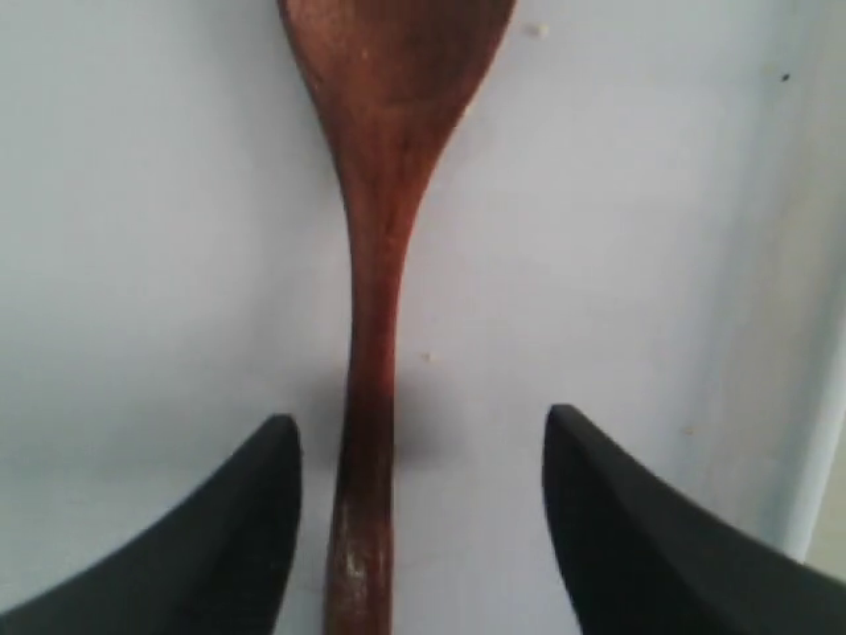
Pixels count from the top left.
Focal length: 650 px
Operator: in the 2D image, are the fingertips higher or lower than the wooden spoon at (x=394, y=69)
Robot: lower
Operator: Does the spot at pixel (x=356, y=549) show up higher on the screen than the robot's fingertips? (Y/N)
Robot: N
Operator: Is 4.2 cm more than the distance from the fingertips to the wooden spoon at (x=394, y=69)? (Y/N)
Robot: N
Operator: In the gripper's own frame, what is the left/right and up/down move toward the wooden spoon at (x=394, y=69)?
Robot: 0.4 cm to the left, 6.8 cm up
